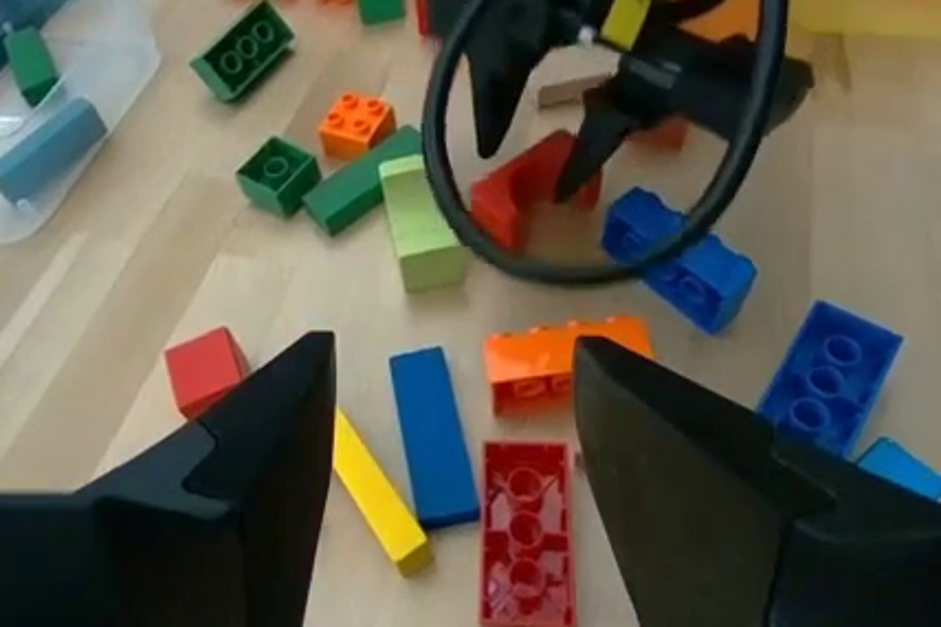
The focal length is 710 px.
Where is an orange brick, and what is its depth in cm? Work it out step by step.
Pixel: (357, 126)
Edges: (327, 153), (381, 99)
Size in the image = √((381 - 327)² + (153 - 99)²) = 76 px
Physical size ≈ 4.3 cm
Distance from the camera = focal length · physical size / size in the image = 710 · 4.3 / 76 = 40.2 cm
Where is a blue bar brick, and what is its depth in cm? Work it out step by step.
Pixel: (432, 423)
Edges: (416, 353), (450, 525)
Size in the image = √((450 - 416)² + (525 - 353)²) = 175 px
Physical size ≈ 7.2 cm
Distance from the camera = focal length · physical size / size in the image = 710 · 7.2 / 175 = 29.2 cm
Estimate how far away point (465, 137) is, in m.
0.402
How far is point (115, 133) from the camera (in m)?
0.454
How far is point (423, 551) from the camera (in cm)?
25.8
